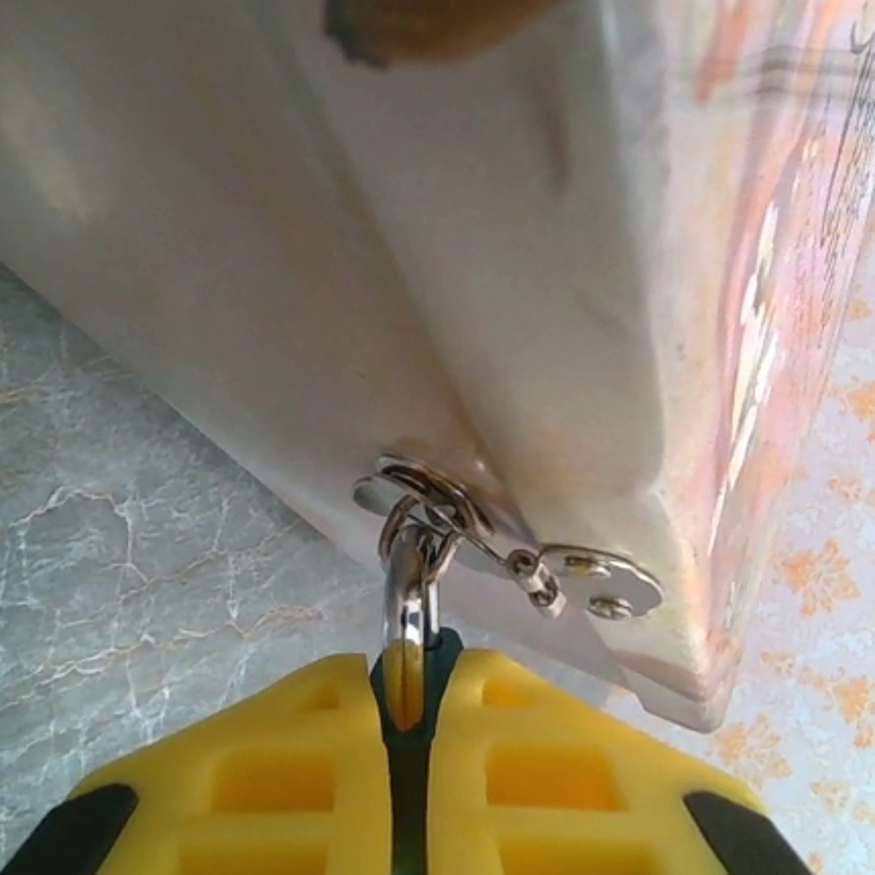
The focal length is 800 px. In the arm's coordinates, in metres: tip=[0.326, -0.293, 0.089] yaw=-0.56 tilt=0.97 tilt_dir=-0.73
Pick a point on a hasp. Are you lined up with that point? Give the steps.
Hasp: at (458, 513)
Going straight down, the gripper lands at: (30, 476)
Offset right in the picture ≈ 0.014 m
Offset up in the picture ≈ 0.018 m (as if seen from straight overhead; perspective puts the point's pixel below the landing spot)
Picture right, in the arm's axes = (cos(yaw), sin(yaw)) = (cos(-0.56), sin(-0.56)) = (0.847, -0.531)
Picture up, in the arm's axes = (-sin(yaw), cos(yaw)) = (0.531, 0.847)
Move = offset right × picture right + offset up × picture up = 0.014 × (0.847, -0.531) + 0.018 × (0.531, 0.847) = (0.021, 0.008) m
Goal = tip + move = (0.326, -0.293) + (0.021, 0.008) = (0.347, -0.285) m
Length of the move = √(0.021² + 0.008²) = 0.022 m
Lined up (within 0.02 m)? 0.022 ≥ 0.02, so no
